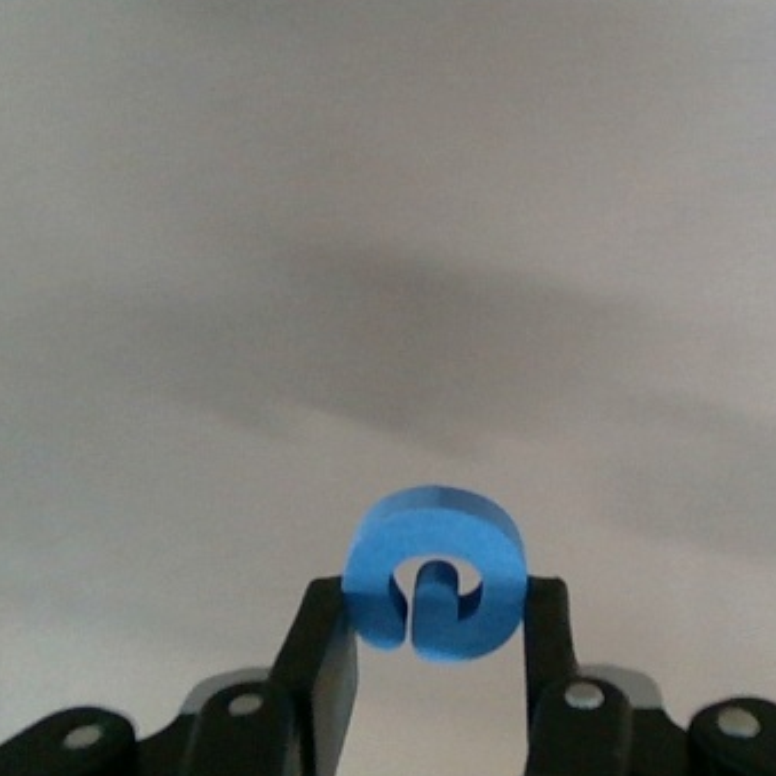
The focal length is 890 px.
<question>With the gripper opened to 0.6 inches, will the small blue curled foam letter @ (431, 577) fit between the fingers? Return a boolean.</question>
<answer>False</answer>
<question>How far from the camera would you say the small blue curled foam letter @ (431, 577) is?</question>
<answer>6 inches</answer>
